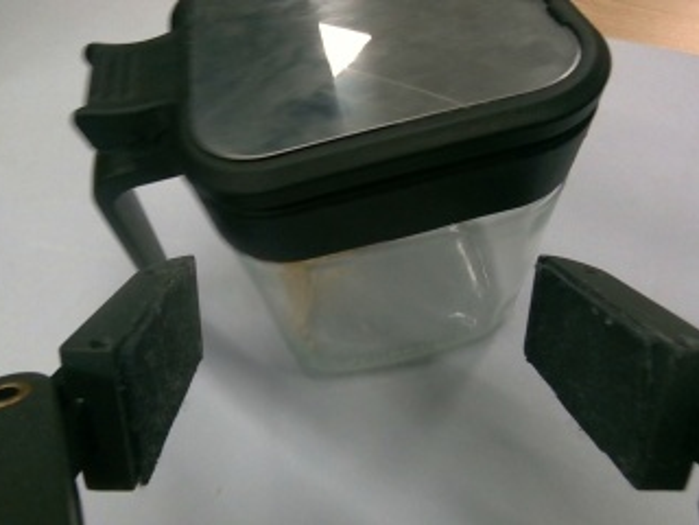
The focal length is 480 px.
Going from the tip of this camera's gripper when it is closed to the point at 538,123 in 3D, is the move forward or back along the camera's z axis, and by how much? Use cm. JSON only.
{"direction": "back", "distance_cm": 3.7}

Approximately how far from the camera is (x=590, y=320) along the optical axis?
8.2cm

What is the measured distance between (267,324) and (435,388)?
57 mm

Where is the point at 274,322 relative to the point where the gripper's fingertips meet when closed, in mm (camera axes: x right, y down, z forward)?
(-28, 13, 43)

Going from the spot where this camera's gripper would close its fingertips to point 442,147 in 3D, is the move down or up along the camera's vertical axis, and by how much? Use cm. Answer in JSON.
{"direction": "up", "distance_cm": 2.5}

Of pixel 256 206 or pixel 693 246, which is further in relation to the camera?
pixel 693 246

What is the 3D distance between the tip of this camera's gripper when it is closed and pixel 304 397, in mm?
47

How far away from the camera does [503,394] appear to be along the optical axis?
0.136 metres

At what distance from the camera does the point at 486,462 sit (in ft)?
0.415

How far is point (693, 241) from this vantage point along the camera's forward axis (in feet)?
0.510

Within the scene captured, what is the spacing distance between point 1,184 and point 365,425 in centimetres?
19.5

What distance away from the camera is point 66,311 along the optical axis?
16.6 cm

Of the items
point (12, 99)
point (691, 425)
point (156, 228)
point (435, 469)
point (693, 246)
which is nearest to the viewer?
point (691, 425)

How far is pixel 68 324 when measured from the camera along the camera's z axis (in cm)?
16.3

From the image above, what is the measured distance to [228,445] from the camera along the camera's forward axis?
135mm

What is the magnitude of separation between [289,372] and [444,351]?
0.048 meters

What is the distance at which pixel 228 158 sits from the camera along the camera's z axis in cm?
7.7

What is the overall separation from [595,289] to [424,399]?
0.067m

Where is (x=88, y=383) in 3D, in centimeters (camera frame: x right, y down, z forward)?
(-3.5, 1.6, 6.2)

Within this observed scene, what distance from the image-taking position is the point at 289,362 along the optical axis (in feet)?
0.484

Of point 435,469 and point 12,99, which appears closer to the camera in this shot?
point 435,469

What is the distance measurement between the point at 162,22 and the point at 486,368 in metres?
0.257

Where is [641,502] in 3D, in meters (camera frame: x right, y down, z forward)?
(0.071, 0.058, 0.118)

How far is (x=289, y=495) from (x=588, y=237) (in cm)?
12.3

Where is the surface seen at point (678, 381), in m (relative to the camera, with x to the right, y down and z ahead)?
(0.045, 0.016, 0.067)

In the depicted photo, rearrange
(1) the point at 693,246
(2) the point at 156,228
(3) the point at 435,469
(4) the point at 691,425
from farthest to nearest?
(2) the point at 156,228 > (1) the point at 693,246 > (3) the point at 435,469 > (4) the point at 691,425

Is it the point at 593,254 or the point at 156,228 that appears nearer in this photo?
the point at 593,254
